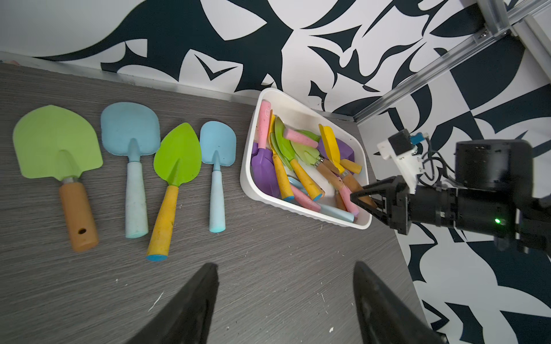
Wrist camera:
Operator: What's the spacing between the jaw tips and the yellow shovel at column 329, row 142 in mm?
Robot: Roughly 391 millimetres.
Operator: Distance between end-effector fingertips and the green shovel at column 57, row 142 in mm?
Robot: About 352 millimetres from the green shovel at column 57, row 142.
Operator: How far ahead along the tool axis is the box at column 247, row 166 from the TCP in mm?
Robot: The box at column 247, row 166 is 237 millimetres ahead.
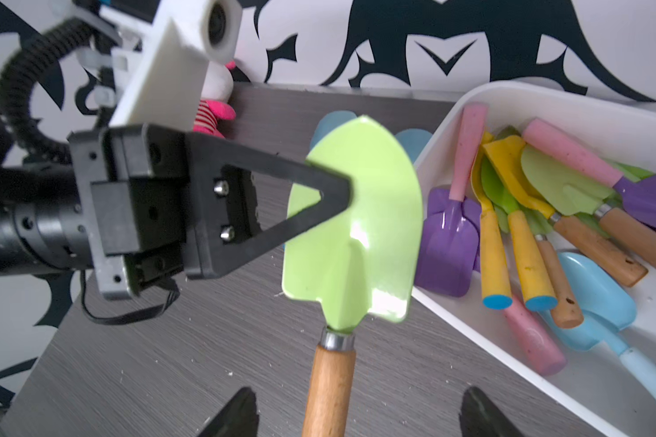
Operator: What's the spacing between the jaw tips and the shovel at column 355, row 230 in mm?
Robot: Roughly 80 millimetres.
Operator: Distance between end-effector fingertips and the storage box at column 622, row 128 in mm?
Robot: About 353 millimetres from the storage box at column 622, row 128.
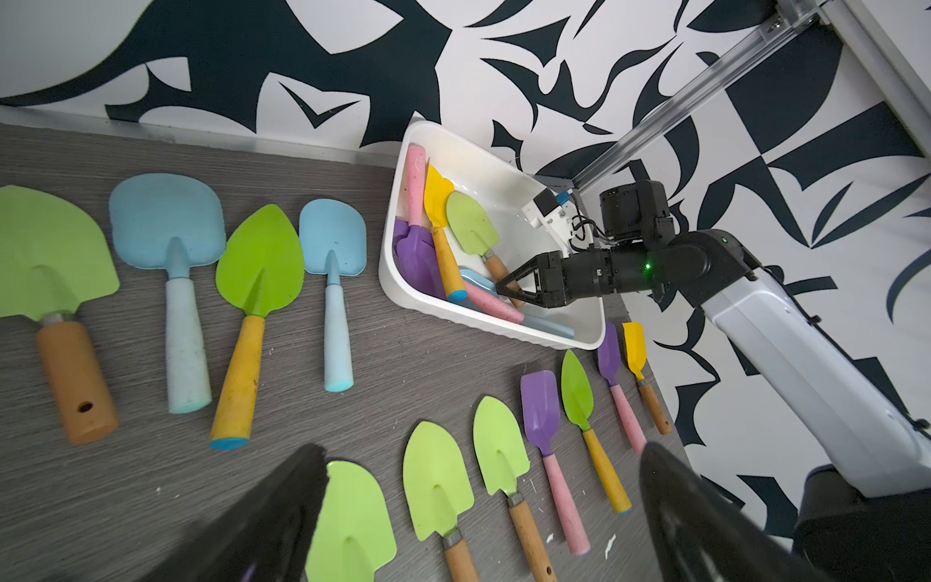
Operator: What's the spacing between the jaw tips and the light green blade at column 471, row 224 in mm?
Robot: Roughly 417 millimetres.
